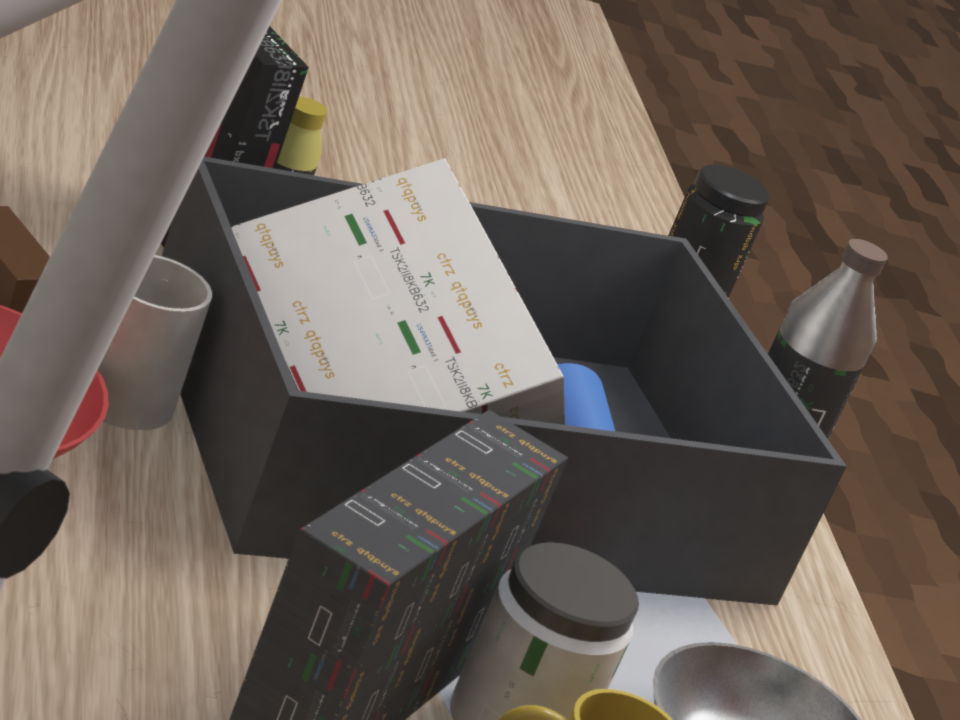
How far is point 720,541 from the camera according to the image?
156.6 cm

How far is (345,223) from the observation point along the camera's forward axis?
157.5cm

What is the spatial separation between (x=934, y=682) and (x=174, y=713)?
6.098 feet

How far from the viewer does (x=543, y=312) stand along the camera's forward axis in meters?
1.787

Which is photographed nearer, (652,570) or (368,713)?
(368,713)

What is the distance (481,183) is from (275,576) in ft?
2.272

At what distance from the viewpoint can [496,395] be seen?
1.478 meters

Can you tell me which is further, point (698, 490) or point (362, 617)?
point (698, 490)

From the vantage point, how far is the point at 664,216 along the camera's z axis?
2.134 m

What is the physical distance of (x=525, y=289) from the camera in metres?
1.770

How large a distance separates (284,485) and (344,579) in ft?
0.753

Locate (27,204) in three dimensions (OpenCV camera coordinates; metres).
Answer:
(-0.339, -0.116, 1.743)

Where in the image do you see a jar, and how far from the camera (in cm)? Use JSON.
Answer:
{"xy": [547, 634], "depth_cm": 131.2}

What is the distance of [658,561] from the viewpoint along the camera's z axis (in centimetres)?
155.9

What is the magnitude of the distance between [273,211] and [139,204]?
0.626 m

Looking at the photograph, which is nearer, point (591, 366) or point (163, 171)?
point (163, 171)

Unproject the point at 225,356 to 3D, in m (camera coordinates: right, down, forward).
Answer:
(-0.165, -0.002, 1.510)

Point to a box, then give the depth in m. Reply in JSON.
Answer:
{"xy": [400, 300], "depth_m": 1.530}

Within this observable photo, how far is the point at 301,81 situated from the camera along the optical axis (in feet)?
5.465
